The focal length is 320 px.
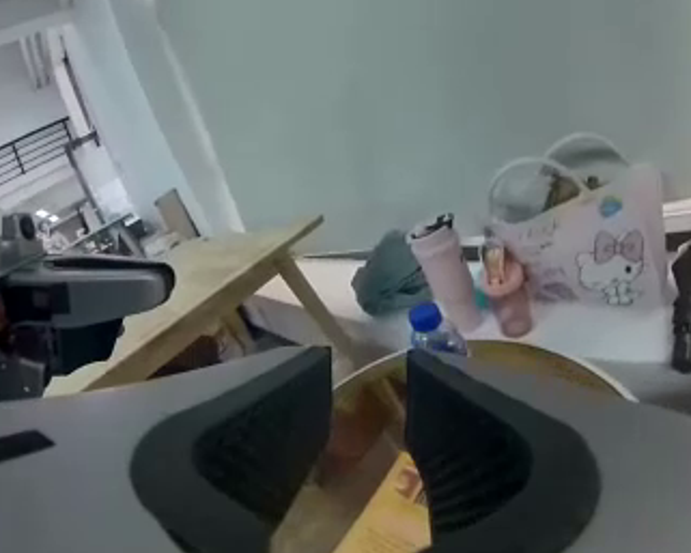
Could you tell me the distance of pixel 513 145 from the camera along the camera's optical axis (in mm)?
585

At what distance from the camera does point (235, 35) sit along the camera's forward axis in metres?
0.877

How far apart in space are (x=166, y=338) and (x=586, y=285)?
0.739m

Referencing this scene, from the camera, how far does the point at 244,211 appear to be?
1.602m

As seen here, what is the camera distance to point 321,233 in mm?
1244

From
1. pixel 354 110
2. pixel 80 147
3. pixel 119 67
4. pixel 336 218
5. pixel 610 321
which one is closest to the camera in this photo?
pixel 610 321

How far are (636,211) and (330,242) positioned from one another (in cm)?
98.1

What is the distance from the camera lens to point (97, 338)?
0.739ft

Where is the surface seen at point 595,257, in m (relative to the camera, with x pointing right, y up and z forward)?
(0.433, 0.013, 0.483)

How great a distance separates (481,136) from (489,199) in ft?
0.456

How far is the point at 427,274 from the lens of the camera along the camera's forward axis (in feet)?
2.193

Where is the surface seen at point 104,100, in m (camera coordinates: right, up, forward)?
(-1.853, 1.206, 1.891)

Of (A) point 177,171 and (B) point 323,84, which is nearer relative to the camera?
(B) point 323,84

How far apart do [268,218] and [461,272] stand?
1.050m

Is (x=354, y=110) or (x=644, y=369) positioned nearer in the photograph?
(x=644, y=369)

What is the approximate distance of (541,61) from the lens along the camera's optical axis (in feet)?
1.452

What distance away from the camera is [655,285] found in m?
0.450

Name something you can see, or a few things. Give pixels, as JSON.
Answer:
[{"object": "upper-floor railing", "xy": [22, 166]}]
